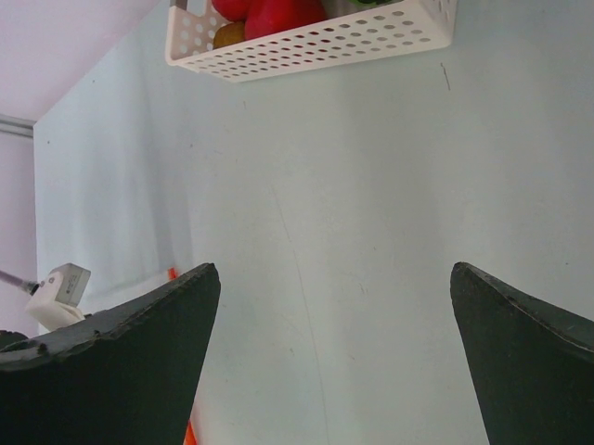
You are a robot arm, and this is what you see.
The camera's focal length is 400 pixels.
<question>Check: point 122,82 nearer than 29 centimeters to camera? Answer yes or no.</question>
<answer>No.</answer>
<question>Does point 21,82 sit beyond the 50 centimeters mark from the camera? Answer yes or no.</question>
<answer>Yes.</answer>
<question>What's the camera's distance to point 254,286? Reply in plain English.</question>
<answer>Estimated at 44.1 centimeters.</answer>
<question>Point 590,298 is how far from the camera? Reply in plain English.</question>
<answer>It's about 23.9 centimeters away.</answer>
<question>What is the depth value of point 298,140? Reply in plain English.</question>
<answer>The depth is 41.3 centimeters.</answer>
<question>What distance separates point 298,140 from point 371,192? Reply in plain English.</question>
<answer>My estimate is 10.6 centimeters.</answer>
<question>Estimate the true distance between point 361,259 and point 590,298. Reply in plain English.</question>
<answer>Around 17.6 centimeters.</answer>
